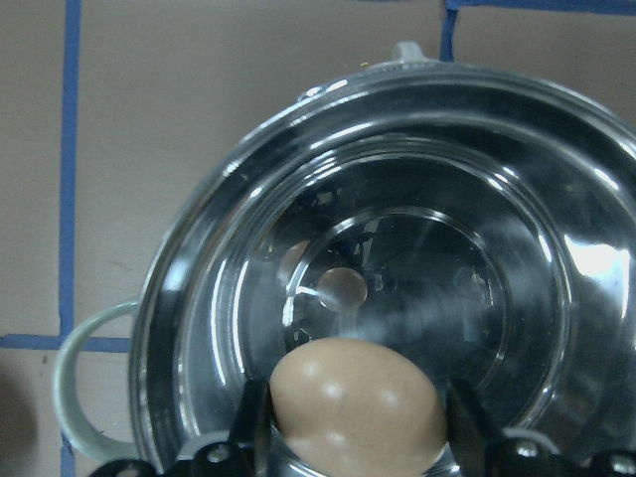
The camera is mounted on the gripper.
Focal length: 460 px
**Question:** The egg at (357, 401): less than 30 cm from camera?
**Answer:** Yes.

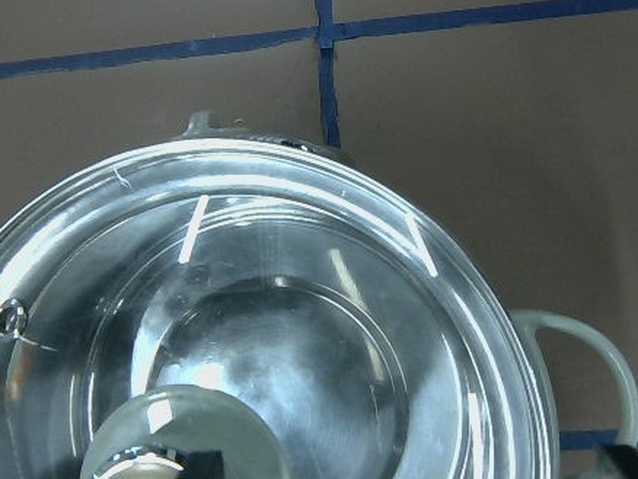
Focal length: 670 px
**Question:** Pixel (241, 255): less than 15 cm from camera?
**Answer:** No.

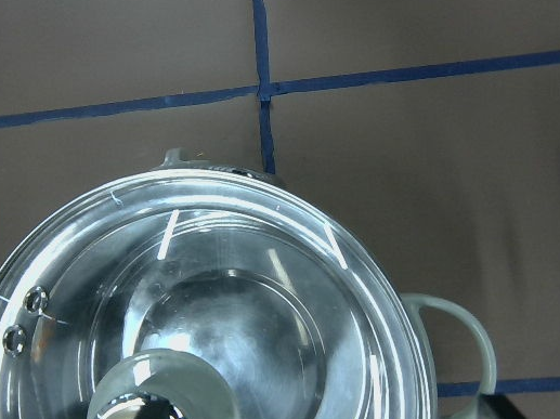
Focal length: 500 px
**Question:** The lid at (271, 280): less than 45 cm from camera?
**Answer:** Yes.

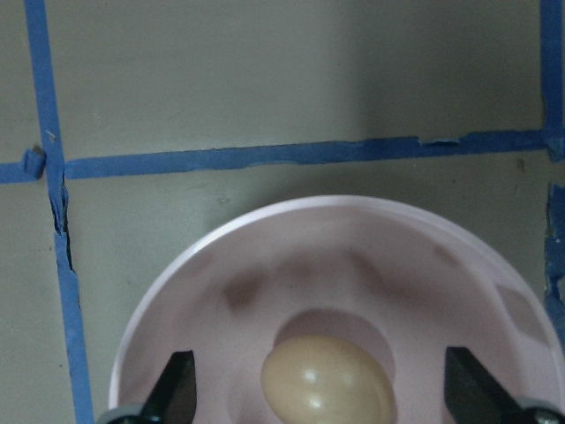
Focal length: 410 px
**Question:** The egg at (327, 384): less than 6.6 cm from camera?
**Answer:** No.

